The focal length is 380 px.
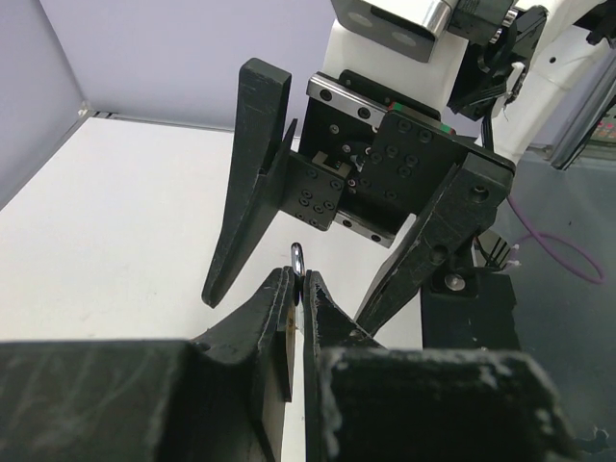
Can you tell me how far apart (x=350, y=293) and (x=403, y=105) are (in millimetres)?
409

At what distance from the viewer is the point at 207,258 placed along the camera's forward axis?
1.902ft

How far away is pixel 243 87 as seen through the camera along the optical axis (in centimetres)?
16.7

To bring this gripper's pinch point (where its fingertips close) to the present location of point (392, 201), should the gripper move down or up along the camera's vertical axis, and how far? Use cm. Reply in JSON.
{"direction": "up", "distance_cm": 3.3}

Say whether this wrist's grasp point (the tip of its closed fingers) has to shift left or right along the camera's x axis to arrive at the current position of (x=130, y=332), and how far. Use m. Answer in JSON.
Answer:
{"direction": "left", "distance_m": 0.237}

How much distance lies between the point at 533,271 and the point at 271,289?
0.598 meters

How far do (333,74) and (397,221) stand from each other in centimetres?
9.2

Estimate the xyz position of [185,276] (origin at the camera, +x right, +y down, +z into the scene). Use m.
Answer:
(-0.188, 0.062, 0.557)

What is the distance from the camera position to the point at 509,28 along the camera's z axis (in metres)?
0.249

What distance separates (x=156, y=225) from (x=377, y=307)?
52.8cm

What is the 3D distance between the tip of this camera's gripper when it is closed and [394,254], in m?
0.062

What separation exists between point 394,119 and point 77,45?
85.1 centimetres

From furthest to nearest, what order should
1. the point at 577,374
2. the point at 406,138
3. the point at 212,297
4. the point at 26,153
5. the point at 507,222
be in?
the point at 26,153 → the point at 507,222 → the point at 577,374 → the point at 212,297 → the point at 406,138

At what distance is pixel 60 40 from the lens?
0.751 m

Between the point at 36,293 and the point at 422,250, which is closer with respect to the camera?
the point at 422,250

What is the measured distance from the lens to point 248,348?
0.073 metres

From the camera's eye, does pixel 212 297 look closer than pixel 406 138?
No

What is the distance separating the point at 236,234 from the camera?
18.6cm

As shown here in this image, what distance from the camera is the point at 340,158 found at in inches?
8.21

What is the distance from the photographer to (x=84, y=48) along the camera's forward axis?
75.9 centimetres

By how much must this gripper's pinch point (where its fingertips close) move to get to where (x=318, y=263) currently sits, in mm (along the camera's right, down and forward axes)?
(14, 28, 433)

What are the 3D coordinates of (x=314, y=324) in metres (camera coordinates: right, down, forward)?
(0.001, 0.022, 0.090)

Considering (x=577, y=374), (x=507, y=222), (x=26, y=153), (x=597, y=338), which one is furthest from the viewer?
(x=26, y=153)

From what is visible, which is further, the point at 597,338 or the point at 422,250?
the point at 597,338

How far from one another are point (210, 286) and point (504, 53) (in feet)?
0.762

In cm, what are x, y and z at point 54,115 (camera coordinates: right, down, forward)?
(-53.2, -24.5, 76.8)

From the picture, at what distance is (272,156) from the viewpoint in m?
0.185
